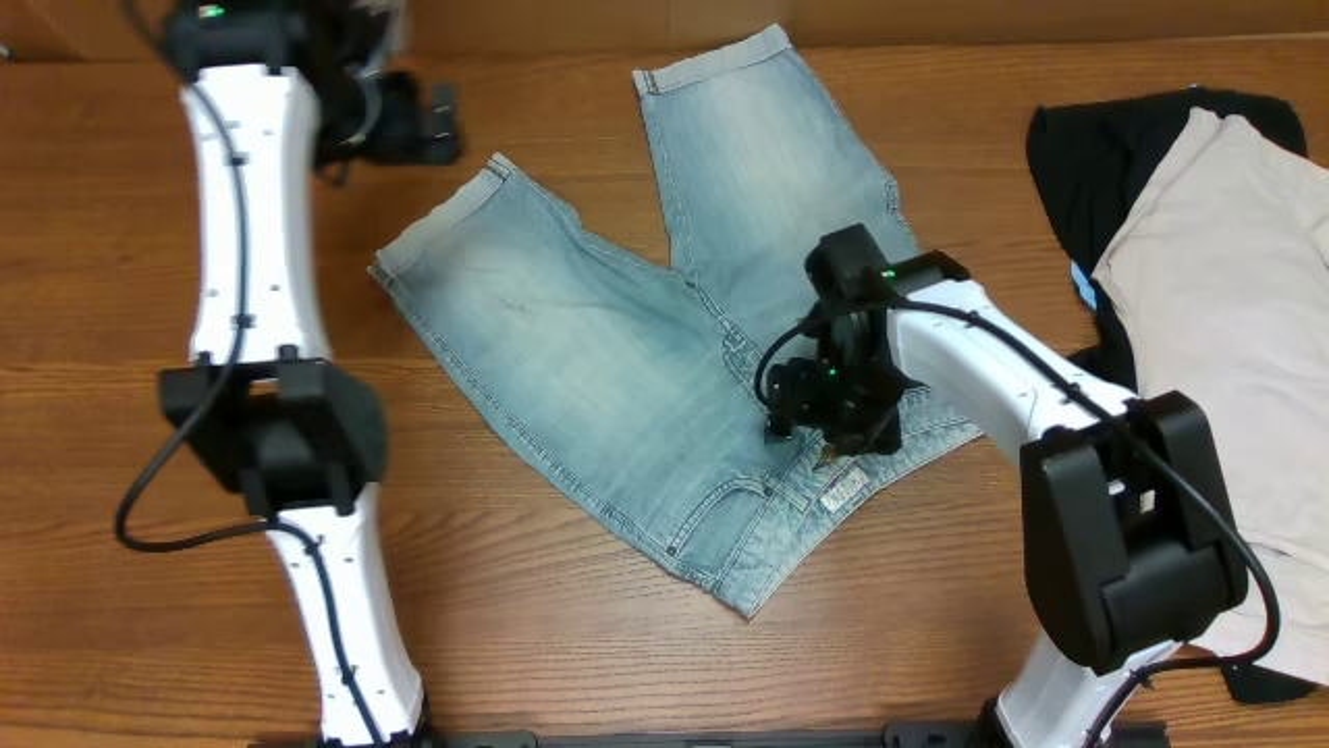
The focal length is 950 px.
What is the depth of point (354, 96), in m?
0.68
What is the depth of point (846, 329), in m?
0.69
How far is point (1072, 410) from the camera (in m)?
0.50
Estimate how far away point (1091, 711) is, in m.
0.58
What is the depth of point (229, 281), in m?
0.53
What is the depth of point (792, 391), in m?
0.81
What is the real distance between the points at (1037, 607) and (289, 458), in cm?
44.3
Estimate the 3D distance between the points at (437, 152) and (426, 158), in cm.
1.0
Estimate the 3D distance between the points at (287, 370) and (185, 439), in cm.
7.7
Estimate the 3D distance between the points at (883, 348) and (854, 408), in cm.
12.5
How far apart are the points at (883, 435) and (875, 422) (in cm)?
1.3
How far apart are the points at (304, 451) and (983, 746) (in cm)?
52.4
